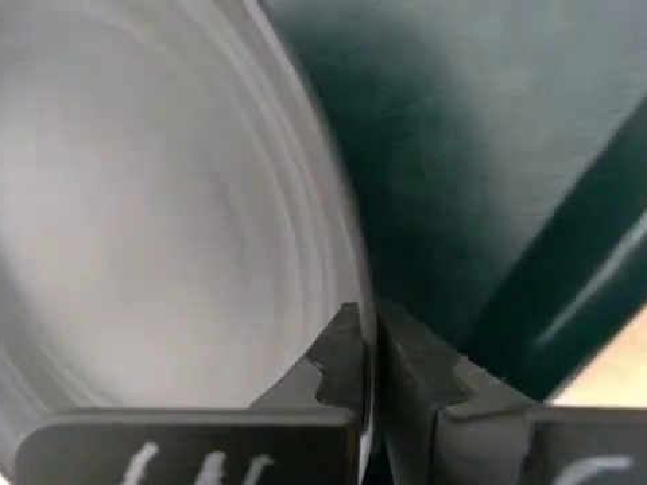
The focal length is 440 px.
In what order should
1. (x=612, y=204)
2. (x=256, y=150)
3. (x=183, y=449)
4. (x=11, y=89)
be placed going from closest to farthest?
(x=183, y=449) < (x=612, y=204) < (x=256, y=150) < (x=11, y=89)

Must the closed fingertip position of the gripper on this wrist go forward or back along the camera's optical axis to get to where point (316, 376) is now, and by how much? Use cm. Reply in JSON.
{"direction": "back", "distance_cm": 4.2}

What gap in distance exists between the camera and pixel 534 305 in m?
0.098

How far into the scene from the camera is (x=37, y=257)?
161mm

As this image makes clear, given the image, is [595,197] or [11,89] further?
[11,89]

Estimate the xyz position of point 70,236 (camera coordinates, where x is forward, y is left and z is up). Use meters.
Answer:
(0.153, 0.090, 0.002)

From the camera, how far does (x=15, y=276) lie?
165 mm

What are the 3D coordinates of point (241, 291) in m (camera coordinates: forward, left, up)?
(0.132, 0.025, -0.015)

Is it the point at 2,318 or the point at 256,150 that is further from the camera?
the point at 2,318

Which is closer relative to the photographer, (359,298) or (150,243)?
(359,298)

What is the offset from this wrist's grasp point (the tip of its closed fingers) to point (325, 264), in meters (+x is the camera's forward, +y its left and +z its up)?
(0.004, 0.009, 0.013)

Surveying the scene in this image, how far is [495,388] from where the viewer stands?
0.063m

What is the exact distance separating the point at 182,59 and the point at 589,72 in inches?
3.79

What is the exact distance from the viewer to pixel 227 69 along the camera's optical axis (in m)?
0.110

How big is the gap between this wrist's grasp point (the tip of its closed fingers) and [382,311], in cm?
1.3

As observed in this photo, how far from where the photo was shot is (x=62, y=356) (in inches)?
6.59

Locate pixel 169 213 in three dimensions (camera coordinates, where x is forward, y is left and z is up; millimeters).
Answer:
(135, 48, 9)

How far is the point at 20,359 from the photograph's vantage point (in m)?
0.168

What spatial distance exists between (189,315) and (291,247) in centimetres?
4.9

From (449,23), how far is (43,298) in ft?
0.550

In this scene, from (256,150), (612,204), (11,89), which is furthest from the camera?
(11,89)

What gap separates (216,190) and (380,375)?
2.80 inches

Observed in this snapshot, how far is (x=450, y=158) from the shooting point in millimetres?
107

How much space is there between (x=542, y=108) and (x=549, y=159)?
0.011 m

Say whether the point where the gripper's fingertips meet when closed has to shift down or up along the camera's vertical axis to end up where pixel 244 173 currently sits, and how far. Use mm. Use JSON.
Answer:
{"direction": "up", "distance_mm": 38}

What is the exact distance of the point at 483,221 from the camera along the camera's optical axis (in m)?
0.104

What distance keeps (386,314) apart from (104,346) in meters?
0.118
